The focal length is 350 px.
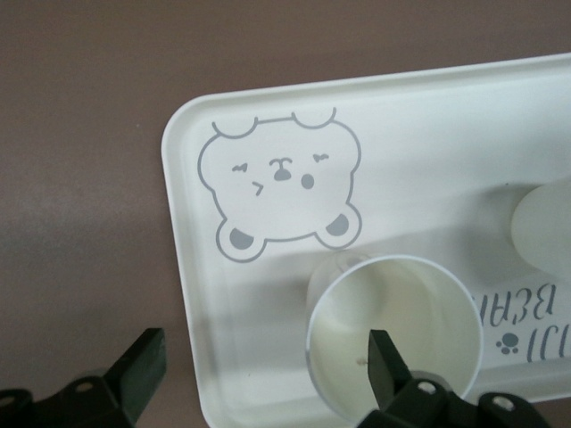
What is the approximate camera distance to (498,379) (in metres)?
0.234

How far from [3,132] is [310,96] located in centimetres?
19.2

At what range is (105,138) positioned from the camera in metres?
0.216

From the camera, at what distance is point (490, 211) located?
0.749ft

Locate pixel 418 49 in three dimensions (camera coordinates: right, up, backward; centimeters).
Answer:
(8.4, 10.9, -22.2)

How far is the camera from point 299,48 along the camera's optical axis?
0.717 ft

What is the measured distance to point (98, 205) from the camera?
218mm

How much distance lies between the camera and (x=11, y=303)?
0.717 ft

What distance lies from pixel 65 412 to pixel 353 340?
0.168 m

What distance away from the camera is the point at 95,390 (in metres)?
0.104

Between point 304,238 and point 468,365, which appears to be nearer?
point 468,365

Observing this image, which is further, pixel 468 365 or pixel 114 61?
pixel 114 61

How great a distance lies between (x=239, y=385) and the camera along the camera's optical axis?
0.225 meters

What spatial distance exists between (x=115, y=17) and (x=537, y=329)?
34.3cm

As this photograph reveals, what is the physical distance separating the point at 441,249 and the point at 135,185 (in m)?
0.203

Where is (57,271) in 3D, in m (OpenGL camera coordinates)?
(-0.147, -0.034, -0.219)

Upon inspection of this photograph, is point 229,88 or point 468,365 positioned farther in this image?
point 229,88

